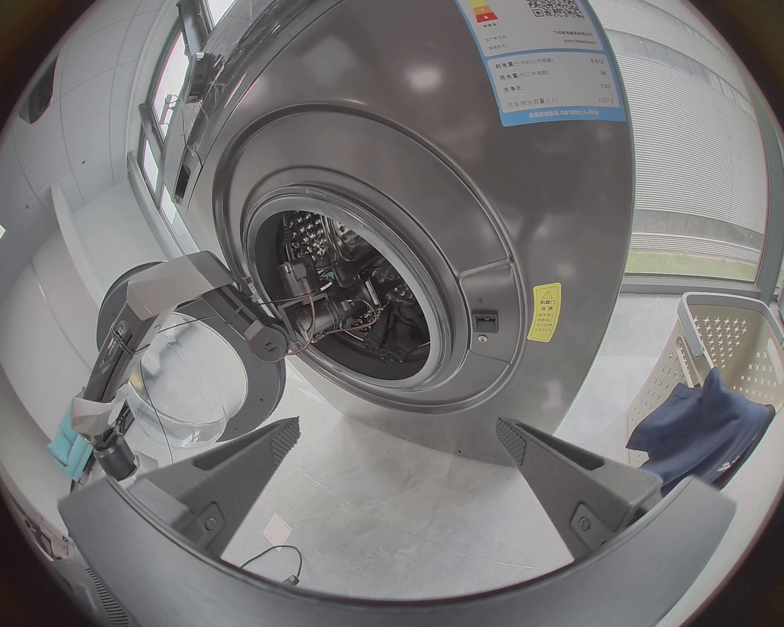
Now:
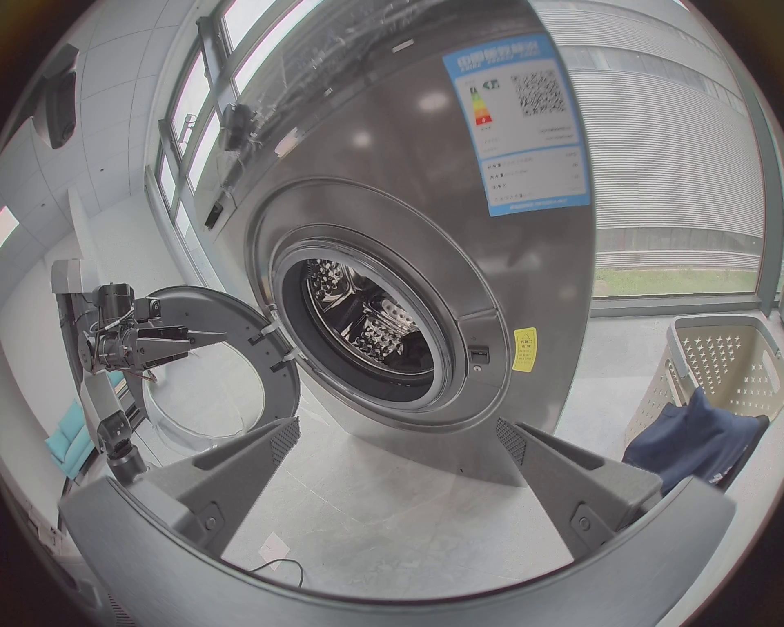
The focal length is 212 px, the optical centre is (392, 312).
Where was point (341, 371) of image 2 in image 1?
[327, 347]
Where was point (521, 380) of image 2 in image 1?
[536, 353]
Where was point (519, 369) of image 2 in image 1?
[535, 338]
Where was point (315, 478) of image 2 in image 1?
[308, 461]
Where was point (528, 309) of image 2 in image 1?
[552, 258]
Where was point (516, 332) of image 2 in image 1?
[536, 289]
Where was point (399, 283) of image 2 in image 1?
[388, 234]
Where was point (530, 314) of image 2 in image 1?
[554, 264]
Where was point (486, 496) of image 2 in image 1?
[486, 478]
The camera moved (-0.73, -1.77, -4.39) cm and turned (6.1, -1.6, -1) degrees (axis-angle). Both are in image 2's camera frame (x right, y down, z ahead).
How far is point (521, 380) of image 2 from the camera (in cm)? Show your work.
Same point in image 1: (536, 353)
Lens distortion: too large to triangulate
Estimated depth ~ 19.5 cm
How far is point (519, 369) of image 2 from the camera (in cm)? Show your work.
Same point in image 1: (535, 338)
Lens distortion: too large to triangulate
Estimated depth ~ 18.8 cm
